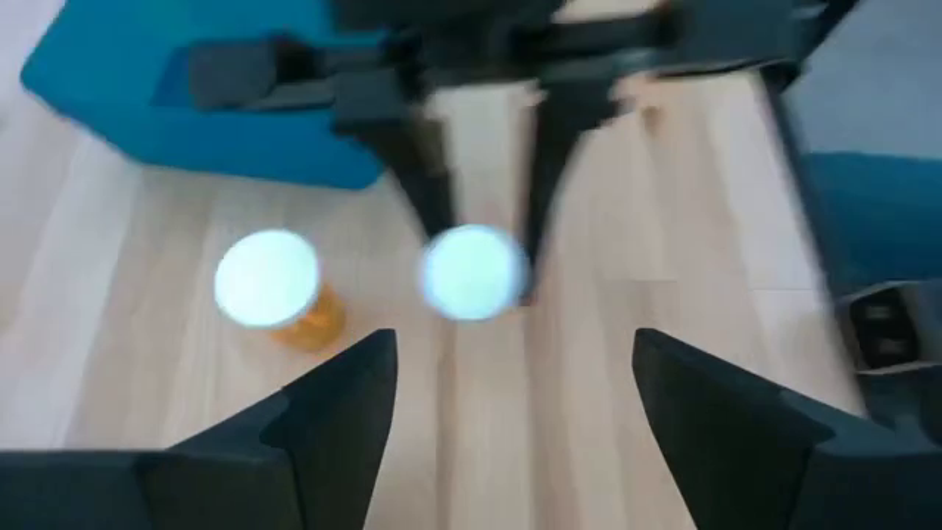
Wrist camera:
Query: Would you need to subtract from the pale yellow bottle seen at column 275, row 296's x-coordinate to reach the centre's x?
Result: No
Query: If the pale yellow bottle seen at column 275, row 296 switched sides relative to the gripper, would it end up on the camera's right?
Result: Yes
